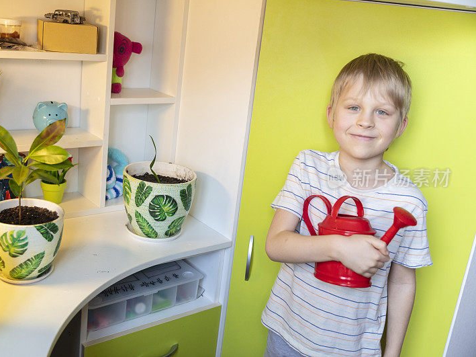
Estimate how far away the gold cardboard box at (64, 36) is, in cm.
146.0
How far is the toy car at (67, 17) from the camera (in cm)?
146.9
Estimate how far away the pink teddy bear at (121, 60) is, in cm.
162.2
